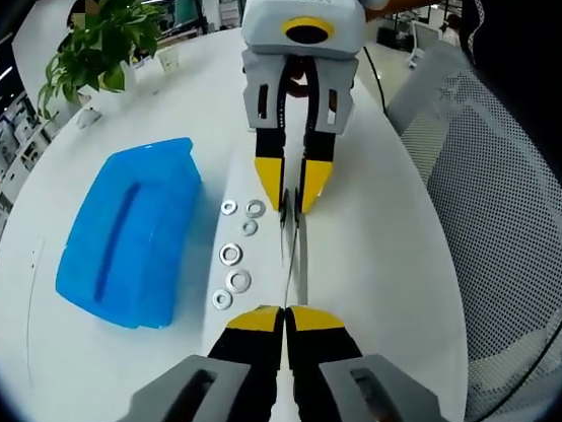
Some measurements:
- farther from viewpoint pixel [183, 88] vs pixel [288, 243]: pixel [183, 88]
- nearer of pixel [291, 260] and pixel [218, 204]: pixel [291, 260]
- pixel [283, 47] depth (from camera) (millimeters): 109
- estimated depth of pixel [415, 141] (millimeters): 258
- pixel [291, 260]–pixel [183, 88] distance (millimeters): 459
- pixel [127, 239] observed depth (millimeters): 182
